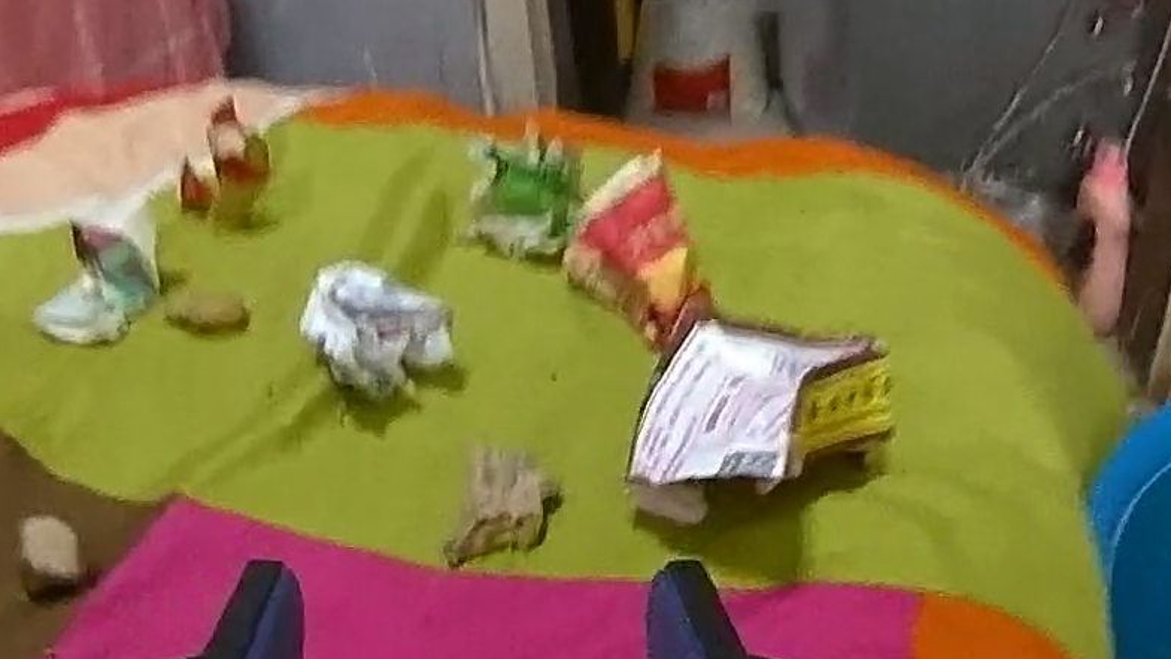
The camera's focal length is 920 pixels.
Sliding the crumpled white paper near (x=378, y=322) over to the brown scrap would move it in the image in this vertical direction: down.
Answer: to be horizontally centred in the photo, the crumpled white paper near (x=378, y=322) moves right.
